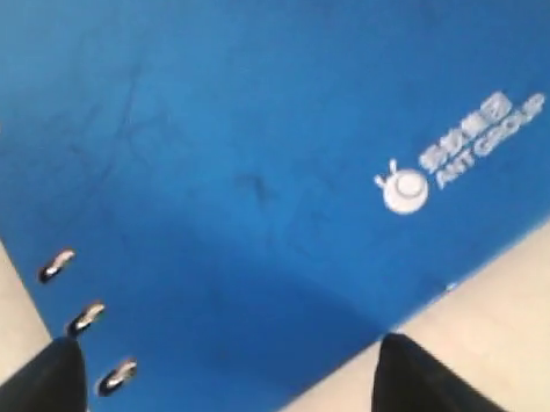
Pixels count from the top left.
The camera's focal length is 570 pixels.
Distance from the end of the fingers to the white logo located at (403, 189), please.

Approximately 2.3 inches.

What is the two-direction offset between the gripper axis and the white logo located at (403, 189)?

Right 1.6 inches, up 1.3 inches.

